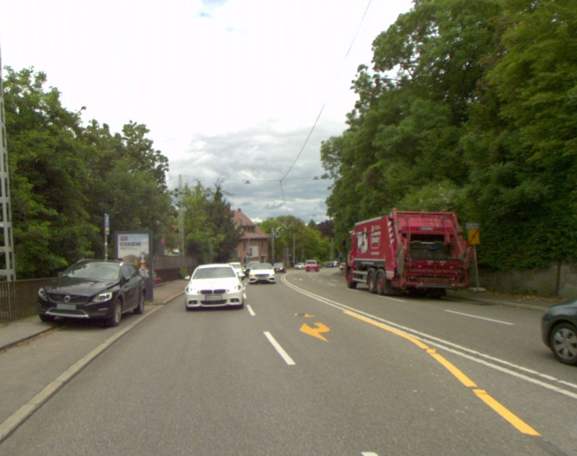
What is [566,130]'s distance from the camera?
632 inches

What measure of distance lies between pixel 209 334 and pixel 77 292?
309 centimetres

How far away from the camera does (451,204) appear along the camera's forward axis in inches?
924

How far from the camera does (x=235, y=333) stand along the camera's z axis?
10.1 meters

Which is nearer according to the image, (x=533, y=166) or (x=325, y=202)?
(x=533, y=166)

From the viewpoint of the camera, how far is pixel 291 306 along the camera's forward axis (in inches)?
626

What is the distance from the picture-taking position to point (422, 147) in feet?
105

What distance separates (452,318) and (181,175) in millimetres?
30915

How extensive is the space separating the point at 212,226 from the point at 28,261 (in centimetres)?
3026

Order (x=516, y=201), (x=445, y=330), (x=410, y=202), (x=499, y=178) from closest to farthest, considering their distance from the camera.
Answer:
(x=445, y=330), (x=516, y=201), (x=499, y=178), (x=410, y=202)

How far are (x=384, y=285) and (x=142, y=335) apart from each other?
12.5m

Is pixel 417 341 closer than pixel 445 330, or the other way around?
pixel 417 341

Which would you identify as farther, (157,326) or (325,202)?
(325,202)

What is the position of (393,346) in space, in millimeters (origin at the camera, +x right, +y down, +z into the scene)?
(1805, 2173, 8741)

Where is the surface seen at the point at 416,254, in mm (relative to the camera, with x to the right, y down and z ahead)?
(4201, 988, 17251)

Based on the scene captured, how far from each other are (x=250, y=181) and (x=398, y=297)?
23.2 meters

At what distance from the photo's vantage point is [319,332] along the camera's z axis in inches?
399

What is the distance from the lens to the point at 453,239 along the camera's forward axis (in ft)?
63.3

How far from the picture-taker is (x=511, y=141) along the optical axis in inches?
732

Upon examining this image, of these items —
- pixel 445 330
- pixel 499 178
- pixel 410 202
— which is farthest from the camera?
pixel 410 202

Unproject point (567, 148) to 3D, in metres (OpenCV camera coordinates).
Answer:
(7.63, -2.18, 15.24)

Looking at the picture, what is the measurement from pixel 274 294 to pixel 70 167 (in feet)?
34.1

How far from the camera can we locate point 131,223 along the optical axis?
22542 millimetres
